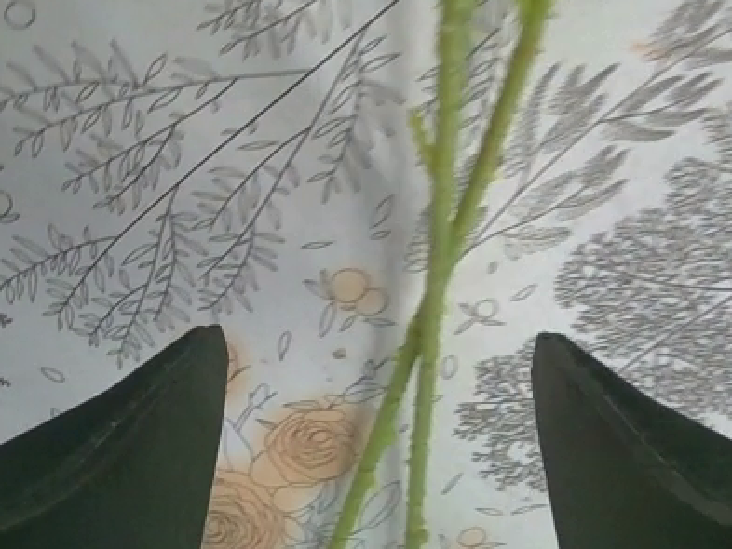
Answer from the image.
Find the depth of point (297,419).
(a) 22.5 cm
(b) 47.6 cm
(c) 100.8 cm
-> a
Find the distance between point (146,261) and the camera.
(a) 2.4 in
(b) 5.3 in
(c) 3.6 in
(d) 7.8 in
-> d
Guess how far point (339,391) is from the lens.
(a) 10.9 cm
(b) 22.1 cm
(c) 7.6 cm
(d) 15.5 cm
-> b
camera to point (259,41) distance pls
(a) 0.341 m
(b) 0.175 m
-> b
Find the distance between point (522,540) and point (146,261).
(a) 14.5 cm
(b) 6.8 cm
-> a
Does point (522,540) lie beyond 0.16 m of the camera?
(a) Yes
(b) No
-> a
